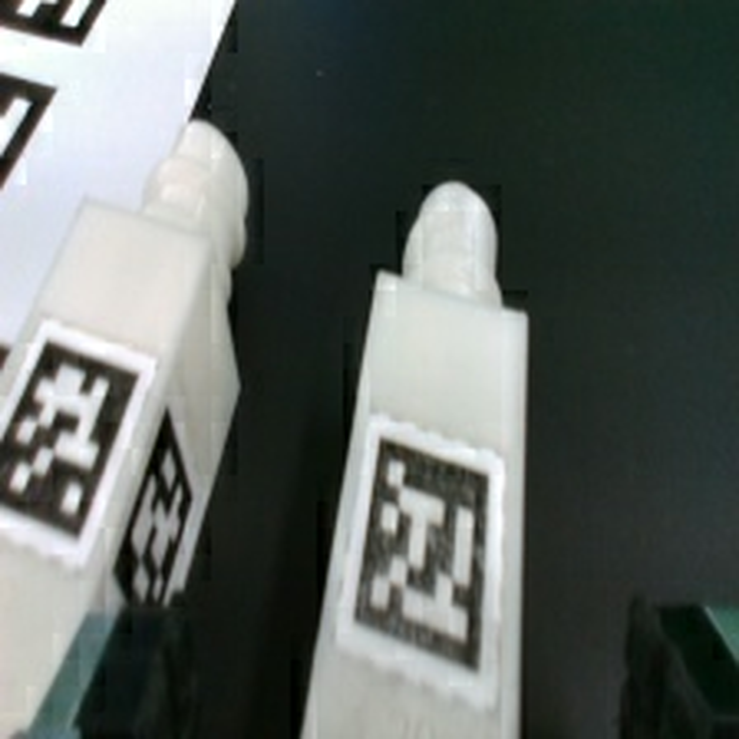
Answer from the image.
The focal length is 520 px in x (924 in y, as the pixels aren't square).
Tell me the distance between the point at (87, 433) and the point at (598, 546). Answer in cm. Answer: 10.5 centimeters.
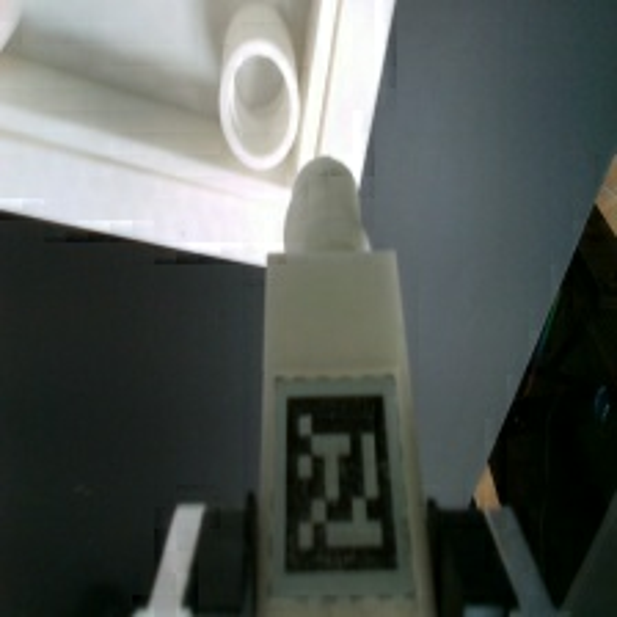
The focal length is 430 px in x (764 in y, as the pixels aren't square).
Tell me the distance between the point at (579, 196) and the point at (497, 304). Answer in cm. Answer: 5.5 centimeters.
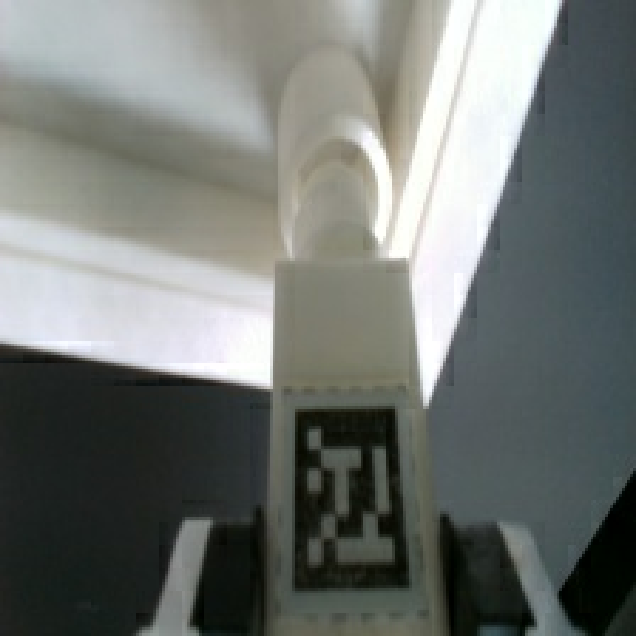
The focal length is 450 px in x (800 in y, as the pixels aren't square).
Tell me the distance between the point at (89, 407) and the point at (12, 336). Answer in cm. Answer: 5.9 centimeters.
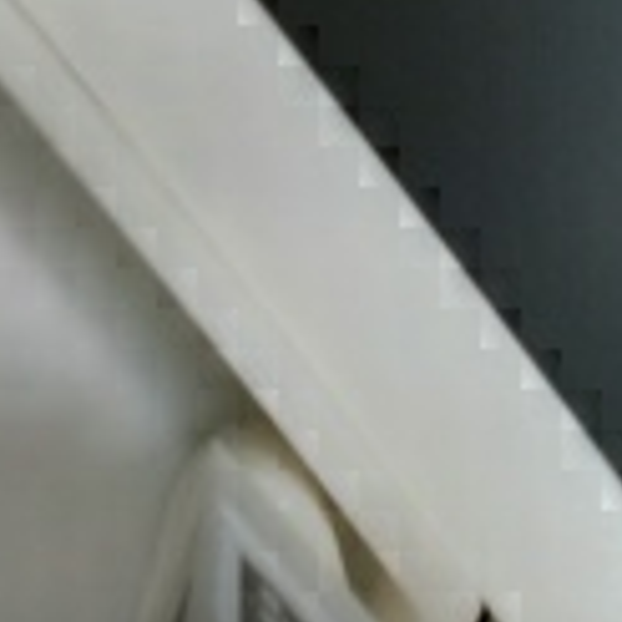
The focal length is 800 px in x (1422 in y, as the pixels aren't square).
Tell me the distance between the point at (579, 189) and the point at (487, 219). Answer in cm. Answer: 1.7 centimeters.
